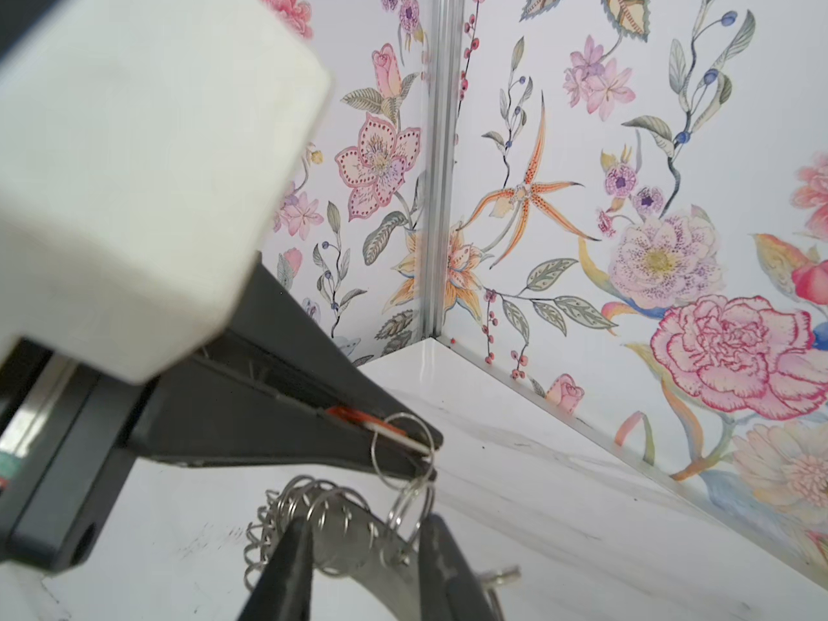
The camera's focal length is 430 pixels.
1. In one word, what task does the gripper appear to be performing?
Hanging
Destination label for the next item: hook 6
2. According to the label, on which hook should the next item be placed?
The next item should be placed on hook 6.
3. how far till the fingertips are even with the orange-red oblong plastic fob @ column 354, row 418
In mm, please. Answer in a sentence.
I'd say 26 mm.
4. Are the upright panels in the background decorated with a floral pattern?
Yes, the upright panels are decorated with a floral pattern.
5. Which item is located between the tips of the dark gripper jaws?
A thin orange-red and pale item with a metal ring is between the tips of the gripper jaws.
